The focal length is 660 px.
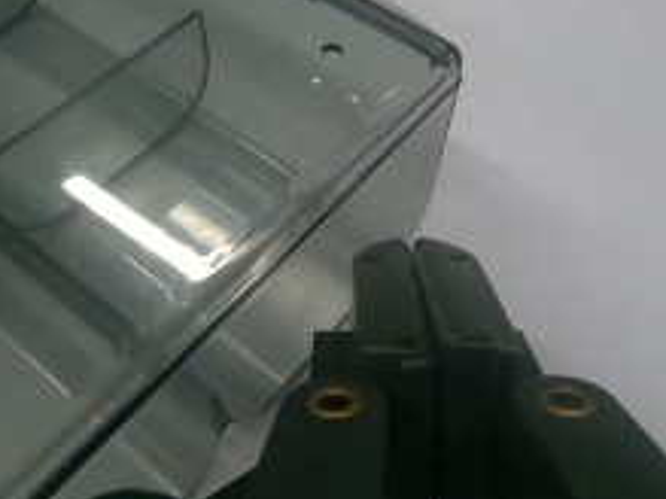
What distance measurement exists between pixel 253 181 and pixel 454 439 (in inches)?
3.61

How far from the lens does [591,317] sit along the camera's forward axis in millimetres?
136

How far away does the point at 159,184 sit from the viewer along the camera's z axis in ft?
0.49

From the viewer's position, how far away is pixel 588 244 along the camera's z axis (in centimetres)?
14.6

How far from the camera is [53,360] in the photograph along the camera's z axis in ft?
0.42

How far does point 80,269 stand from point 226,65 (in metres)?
0.07

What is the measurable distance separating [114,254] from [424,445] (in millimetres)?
89

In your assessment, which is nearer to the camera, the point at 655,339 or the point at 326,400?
the point at 326,400

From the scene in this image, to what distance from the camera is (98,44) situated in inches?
6.81

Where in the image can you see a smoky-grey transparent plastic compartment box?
[1, 174]

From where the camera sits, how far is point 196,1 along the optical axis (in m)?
0.18

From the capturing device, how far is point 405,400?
0.242 ft

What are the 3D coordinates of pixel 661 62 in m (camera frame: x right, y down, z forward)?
(0.090, -0.051, 0.180)

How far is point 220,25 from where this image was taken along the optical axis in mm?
179

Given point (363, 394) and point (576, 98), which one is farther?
point (576, 98)

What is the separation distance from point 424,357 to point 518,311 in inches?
2.66

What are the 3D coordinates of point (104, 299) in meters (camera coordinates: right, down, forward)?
(-0.046, 0.010, 0.134)
